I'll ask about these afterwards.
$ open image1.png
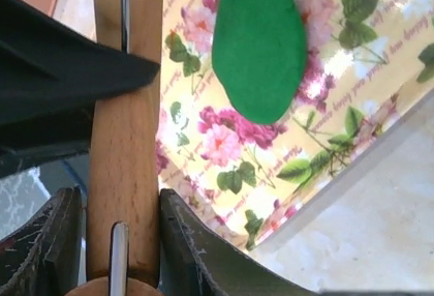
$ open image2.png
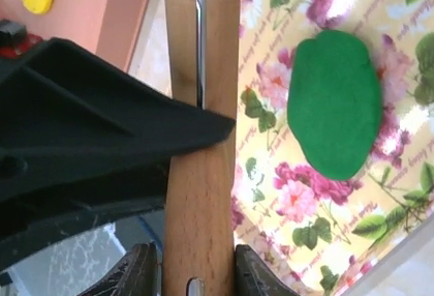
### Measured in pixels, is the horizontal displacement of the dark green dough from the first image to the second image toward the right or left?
right

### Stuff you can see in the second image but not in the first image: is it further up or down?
up

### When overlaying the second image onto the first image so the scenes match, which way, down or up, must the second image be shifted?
up

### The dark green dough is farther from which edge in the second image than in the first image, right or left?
left

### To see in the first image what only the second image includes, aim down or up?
up

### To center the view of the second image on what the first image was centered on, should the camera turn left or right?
right

